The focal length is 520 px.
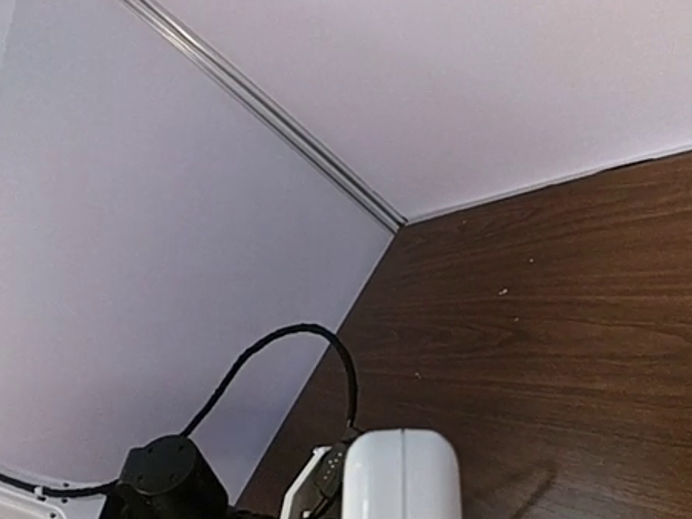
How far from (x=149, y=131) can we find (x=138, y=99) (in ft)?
0.205

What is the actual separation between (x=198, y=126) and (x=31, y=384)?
19.80 inches

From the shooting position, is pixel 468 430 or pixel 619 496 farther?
pixel 468 430

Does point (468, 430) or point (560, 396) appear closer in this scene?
point (560, 396)

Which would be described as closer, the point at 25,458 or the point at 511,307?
the point at 511,307

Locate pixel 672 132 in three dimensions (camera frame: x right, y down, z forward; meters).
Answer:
(0.355, -0.146, 0.483)

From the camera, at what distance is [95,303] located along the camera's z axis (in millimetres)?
746

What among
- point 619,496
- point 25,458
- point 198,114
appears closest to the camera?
point 619,496

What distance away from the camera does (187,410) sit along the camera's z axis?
0.787 metres

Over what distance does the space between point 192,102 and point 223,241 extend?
254mm

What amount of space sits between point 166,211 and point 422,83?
1.475 feet

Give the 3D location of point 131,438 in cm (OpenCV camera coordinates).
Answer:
(-34.2, 27.3, 74.0)

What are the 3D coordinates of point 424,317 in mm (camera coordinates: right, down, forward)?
(104, 76, 683)

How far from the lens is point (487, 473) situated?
0.417 meters

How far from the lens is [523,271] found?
57.2 centimetres

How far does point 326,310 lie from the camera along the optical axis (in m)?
0.928

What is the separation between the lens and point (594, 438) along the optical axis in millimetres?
353

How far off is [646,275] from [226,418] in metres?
0.649

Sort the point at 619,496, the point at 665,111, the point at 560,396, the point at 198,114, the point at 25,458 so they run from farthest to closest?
the point at 198,114 > the point at 25,458 > the point at 665,111 > the point at 560,396 > the point at 619,496

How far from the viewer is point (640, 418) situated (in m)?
0.330

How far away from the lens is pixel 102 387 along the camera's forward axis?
0.730 metres

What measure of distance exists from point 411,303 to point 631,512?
1.540ft

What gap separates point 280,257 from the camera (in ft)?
2.964
